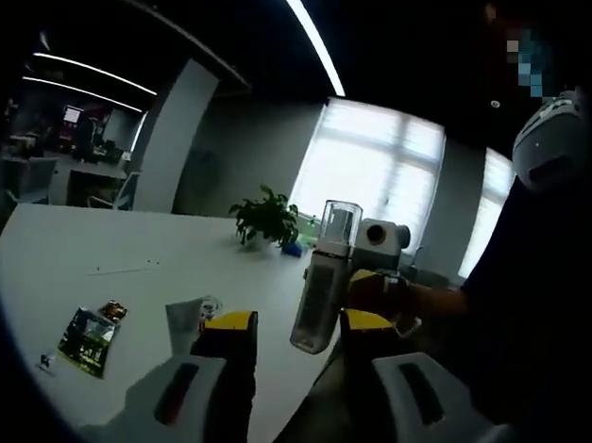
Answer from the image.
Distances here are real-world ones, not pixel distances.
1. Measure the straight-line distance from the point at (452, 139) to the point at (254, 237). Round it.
around 106 inches
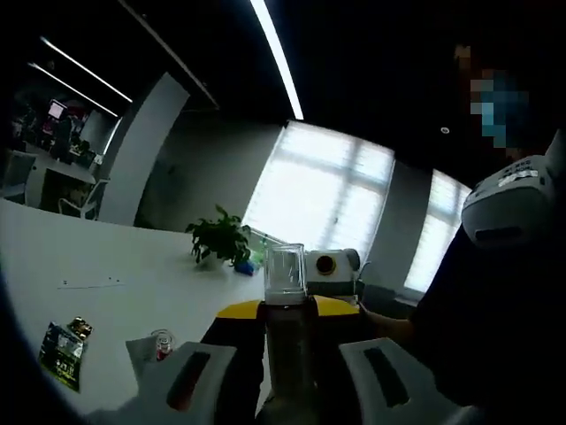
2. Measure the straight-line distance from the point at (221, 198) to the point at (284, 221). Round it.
around 41 inches
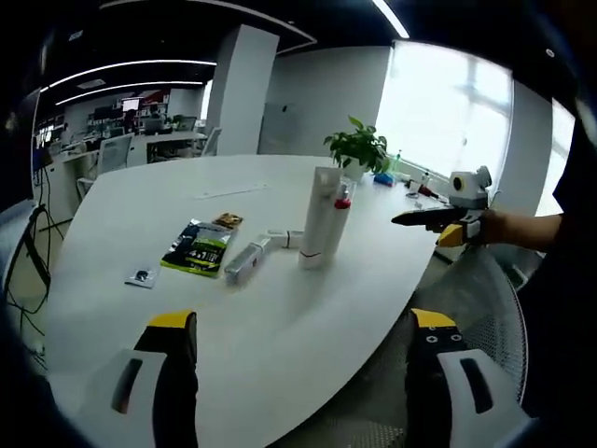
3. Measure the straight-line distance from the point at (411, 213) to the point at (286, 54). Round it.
around 169 inches
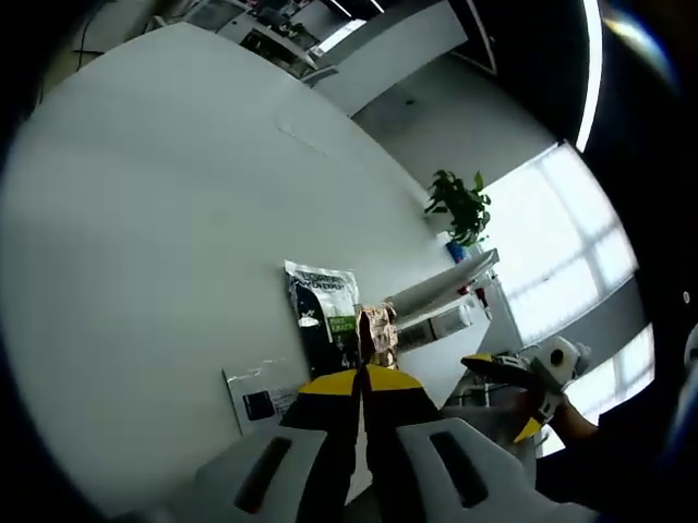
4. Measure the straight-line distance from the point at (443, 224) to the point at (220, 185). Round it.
around 39 inches
